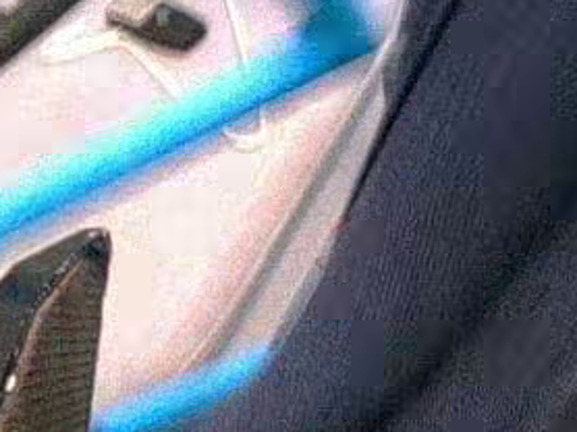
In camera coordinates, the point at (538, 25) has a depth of 8.2 cm.
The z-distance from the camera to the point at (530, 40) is 8.3 cm.
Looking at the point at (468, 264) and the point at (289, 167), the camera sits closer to the point at (468, 264).
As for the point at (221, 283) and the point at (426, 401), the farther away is the point at (221, 283).
